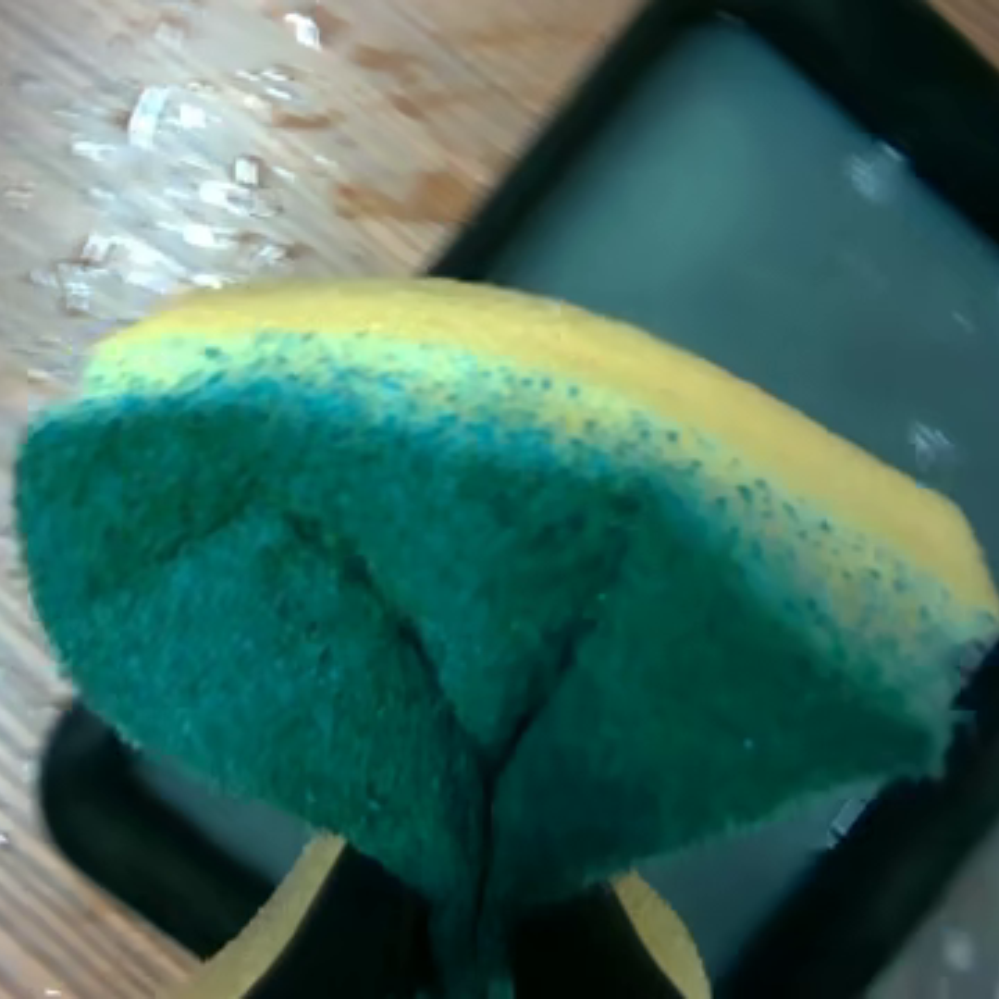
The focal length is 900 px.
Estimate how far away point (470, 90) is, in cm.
24.0
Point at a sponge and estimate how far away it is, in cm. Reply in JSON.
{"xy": [531, 611], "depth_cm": 6.6}
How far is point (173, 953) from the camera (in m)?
0.237
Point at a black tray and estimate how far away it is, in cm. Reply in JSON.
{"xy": [875, 51], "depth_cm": 22.2}
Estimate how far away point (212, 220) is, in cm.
23.5
